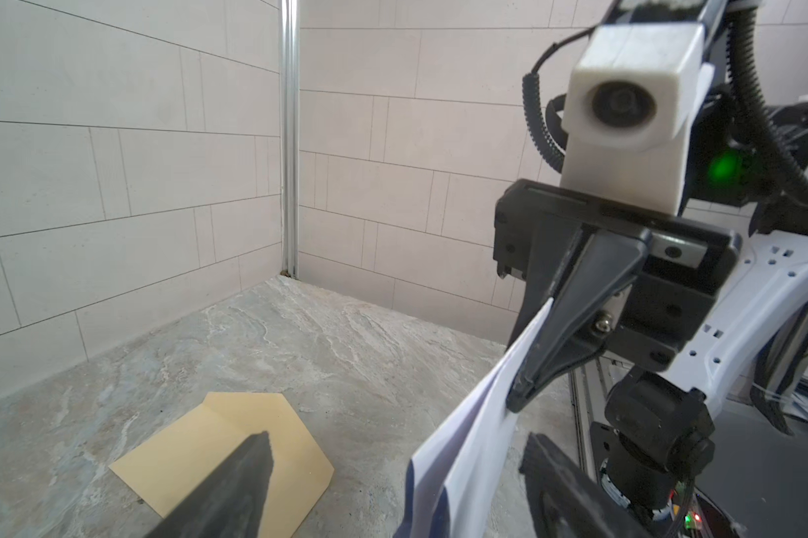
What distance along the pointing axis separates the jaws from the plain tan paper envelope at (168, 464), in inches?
The plain tan paper envelope at (168, 464) is 7.3 inches ahead.
